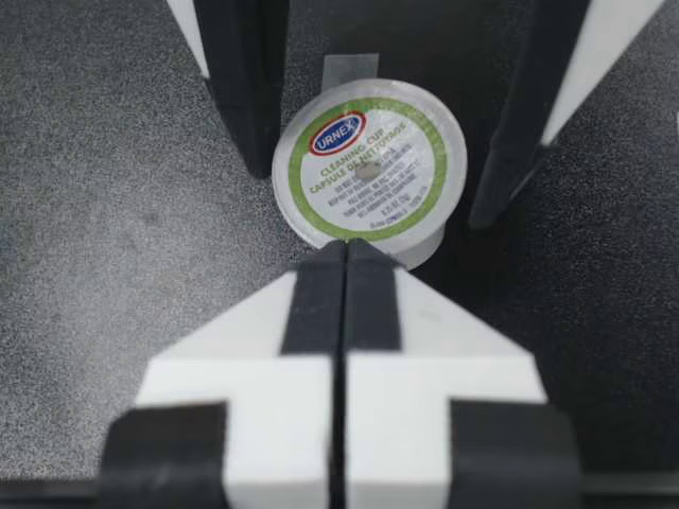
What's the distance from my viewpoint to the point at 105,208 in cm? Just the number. 22
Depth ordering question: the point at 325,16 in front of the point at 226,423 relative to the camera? No
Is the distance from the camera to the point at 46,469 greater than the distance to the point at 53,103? No
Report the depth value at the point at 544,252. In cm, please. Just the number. 20
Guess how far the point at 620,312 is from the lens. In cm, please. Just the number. 19
